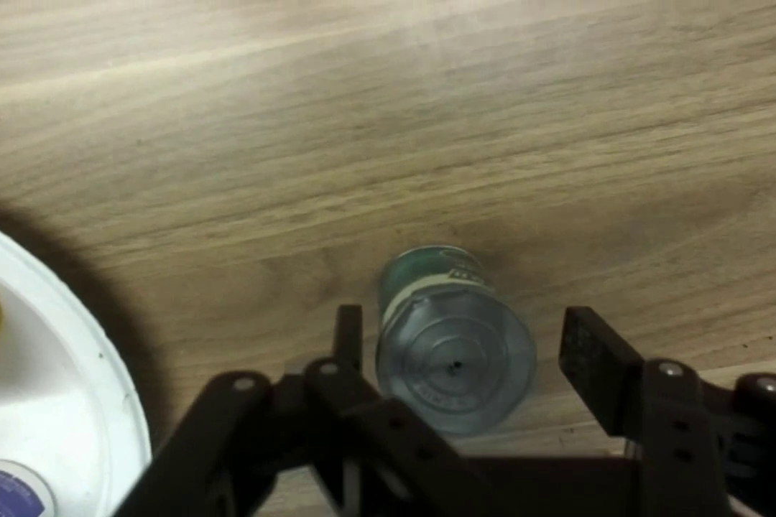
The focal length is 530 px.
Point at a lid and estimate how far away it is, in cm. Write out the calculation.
Location: (456, 349)
Opposite edges: (397, 313), (518, 401)
Size in pixels = sqrt((518 - 397)^2 + (401 - 313)^2) = 150 px
Actual size ≈ 4.4 cm
Distance = focal length * actual size / size in pixels = 530 * 4.4 / 150 = 15.5 cm
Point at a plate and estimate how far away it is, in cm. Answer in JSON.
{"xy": [38, 408], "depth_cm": 22.7}
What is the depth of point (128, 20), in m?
0.191
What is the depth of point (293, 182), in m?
0.203
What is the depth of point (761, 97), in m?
0.189
